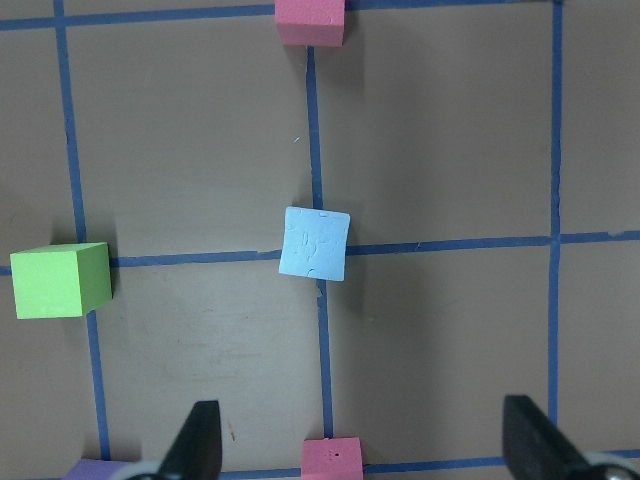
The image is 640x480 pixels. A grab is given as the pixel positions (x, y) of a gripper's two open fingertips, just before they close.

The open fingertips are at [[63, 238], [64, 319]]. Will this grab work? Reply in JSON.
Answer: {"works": true}

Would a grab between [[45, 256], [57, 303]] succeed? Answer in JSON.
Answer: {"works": false, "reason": "too_narrow"}

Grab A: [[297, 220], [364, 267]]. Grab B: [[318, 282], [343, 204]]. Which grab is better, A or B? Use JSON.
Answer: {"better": "B", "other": "finger_hits_object"}

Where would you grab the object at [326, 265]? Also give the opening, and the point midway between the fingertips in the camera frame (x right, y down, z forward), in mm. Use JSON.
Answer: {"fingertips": [[274, 235], [355, 245]], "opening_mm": 77, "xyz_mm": [-7, -1, 437]}

